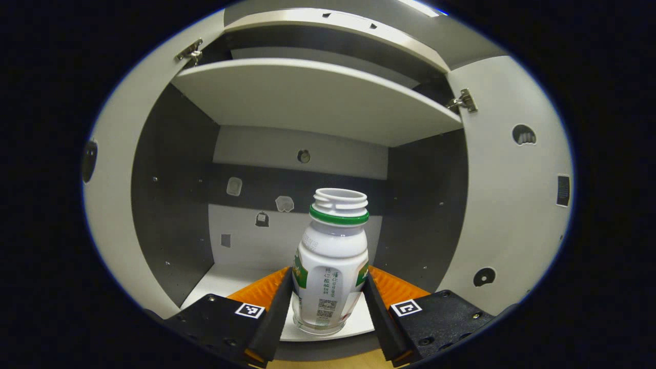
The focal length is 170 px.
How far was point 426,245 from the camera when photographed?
291 millimetres

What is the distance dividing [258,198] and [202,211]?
6.29 inches

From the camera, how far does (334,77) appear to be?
17.2 centimetres

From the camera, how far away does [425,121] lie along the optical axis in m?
0.252

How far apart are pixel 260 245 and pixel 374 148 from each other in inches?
17.99

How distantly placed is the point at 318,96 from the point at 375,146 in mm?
291

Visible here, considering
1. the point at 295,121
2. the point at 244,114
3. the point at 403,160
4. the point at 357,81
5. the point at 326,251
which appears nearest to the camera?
the point at 326,251

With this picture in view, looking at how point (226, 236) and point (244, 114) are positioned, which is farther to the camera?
point (226, 236)

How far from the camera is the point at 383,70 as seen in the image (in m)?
0.293

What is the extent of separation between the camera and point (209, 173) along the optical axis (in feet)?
1.136

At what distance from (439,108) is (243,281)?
0.612 meters

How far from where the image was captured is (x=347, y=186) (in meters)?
0.449

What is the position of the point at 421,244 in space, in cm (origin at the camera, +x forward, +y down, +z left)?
(31.0, 14.7, -21.6)

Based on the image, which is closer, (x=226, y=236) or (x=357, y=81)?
(x=357, y=81)

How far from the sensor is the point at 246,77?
16.4 cm

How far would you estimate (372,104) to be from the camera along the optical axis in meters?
0.236

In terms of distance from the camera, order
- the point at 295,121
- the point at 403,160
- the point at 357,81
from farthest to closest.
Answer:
1. the point at 403,160
2. the point at 295,121
3. the point at 357,81

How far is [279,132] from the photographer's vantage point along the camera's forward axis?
40.0 centimetres

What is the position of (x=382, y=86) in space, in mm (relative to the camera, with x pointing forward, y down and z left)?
(180, -161, -78)

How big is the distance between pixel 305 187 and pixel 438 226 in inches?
13.20

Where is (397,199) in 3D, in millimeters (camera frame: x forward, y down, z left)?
(423, 36, -197)

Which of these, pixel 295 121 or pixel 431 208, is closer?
pixel 431 208

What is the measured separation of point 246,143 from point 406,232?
49.0cm
